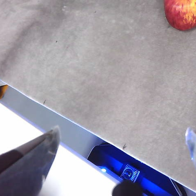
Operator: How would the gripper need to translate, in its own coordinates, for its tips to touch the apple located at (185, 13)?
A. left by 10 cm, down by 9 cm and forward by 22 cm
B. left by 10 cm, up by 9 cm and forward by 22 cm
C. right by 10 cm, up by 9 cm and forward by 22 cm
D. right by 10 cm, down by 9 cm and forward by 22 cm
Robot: C.
